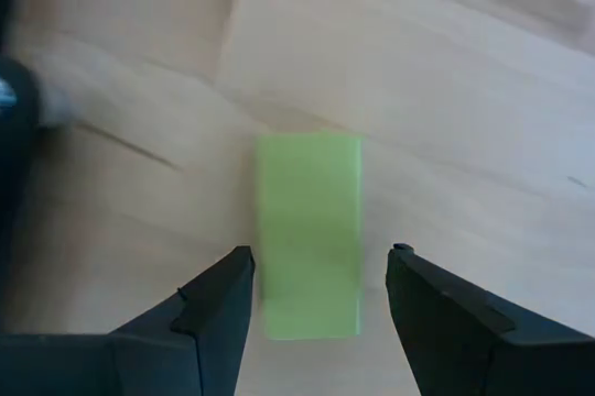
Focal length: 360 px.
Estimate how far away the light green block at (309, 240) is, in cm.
10.7
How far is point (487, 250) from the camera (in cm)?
12.0
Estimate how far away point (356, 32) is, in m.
0.103
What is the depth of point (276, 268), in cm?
10.4
